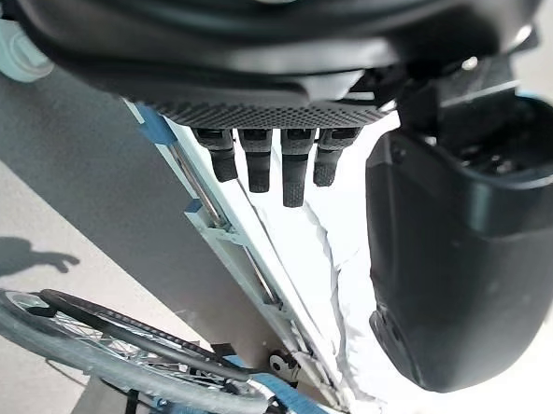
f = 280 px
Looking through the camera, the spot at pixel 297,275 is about 402 millimetres away.
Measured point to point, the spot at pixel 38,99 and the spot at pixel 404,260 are 727 millimetres apart.
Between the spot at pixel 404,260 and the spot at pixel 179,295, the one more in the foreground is the spot at pixel 404,260.
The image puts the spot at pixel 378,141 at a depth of 69 millimetres.
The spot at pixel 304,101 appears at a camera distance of 63 millimetres.
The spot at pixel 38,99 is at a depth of 562 millimetres.
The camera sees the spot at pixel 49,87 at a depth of 569 millimetres.
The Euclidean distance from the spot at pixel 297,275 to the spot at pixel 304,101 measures 362 millimetres.
